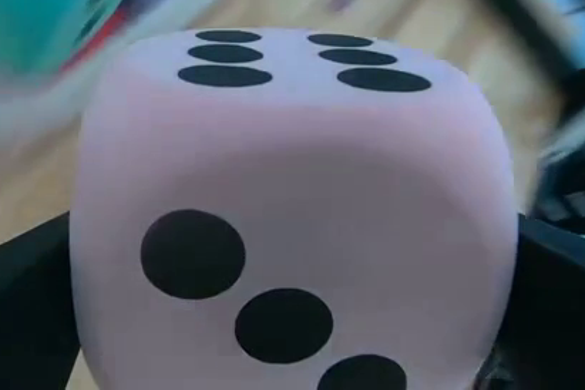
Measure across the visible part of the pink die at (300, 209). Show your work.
Real size ≈ 7.5 cm
Opposite edges: (73, 209), (515, 209)
Size in the image = 515 - 73 = 442 px
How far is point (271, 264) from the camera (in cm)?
7.0
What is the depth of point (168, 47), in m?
0.097
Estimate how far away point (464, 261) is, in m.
0.073
